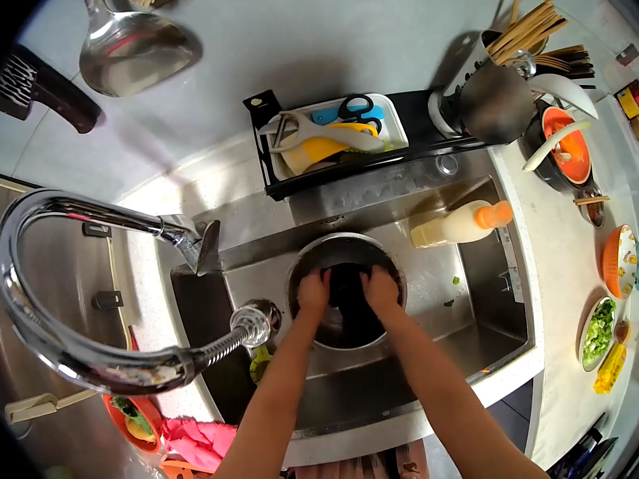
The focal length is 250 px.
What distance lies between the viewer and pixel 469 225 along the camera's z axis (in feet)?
1.16

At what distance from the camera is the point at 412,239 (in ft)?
1.91

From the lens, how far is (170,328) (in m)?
0.39

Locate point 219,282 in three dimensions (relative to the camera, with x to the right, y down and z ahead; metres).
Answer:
(-0.257, 0.110, 0.591)

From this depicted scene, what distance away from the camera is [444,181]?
0.38 m

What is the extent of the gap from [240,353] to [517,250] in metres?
0.67

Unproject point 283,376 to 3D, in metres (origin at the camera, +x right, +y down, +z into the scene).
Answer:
(-0.061, 0.218, 0.347)

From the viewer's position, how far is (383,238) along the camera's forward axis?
1.940ft

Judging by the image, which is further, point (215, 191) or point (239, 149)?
point (215, 191)

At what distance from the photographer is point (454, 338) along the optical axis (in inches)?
22.67

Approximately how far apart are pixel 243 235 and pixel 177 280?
181 mm

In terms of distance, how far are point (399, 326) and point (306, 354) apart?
0.582ft

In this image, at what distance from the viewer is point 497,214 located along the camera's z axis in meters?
0.27

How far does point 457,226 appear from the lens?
1.207 feet

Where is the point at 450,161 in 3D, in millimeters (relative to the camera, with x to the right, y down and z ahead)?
(232, -142, 380)

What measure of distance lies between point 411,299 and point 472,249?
8.04 inches

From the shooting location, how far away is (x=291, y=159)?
12.08 inches

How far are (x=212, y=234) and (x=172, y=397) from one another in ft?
1.27

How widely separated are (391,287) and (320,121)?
343 mm
